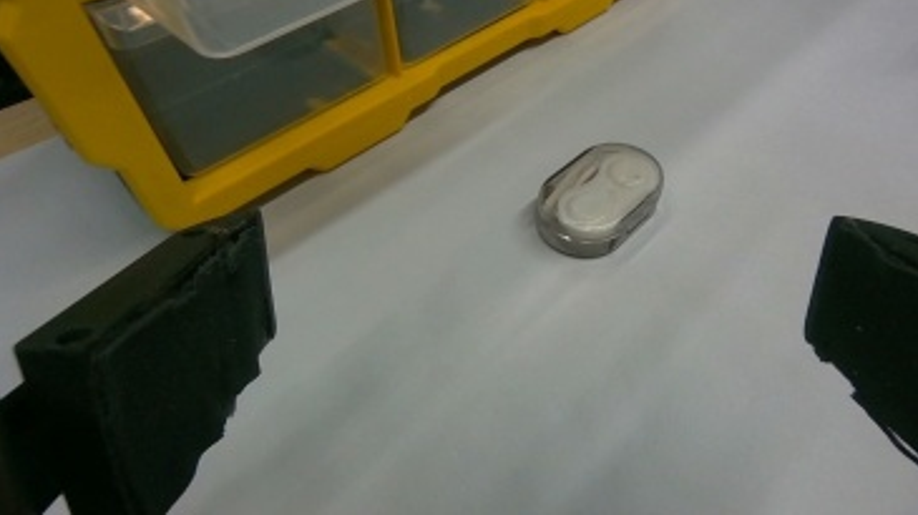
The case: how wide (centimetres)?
4.3 cm.
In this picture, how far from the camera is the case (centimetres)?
23.6 cm.
